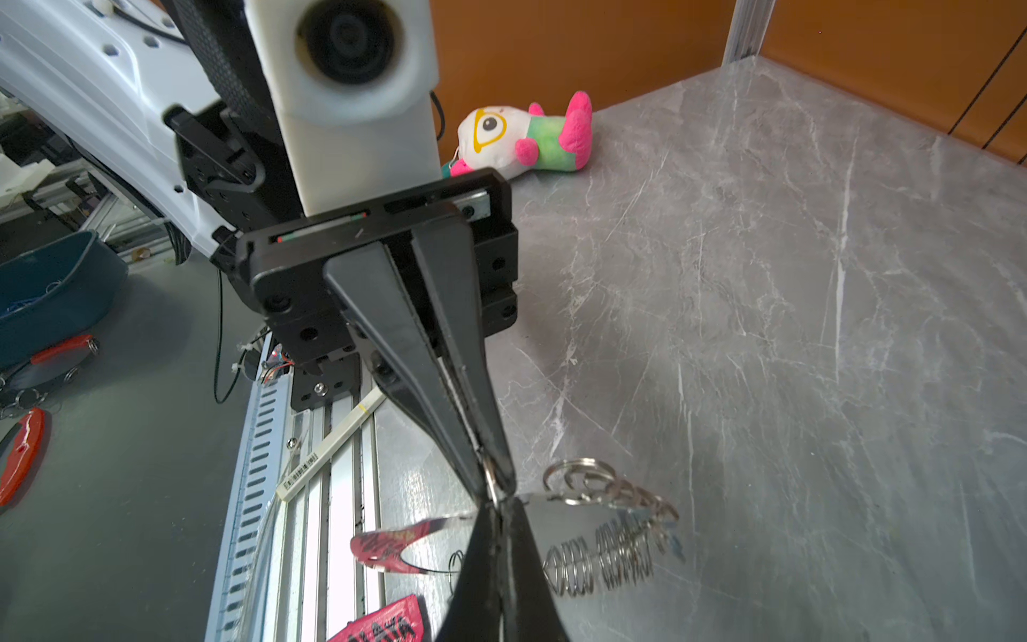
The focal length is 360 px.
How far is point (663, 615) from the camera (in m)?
0.22
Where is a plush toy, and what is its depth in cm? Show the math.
Location: (515, 141)
Edges: (458, 145), (591, 129)
Apparent size = sqrt((591 - 458)^2 + (145 - 129)^2) = 134 px
Real size ≈ 17.7 cm
Distance from the camera = focal length * real size / apparent size = 360 * 17.7 / 134 = 47.6 cm
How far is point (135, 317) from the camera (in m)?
0.51
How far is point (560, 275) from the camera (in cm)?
40.6
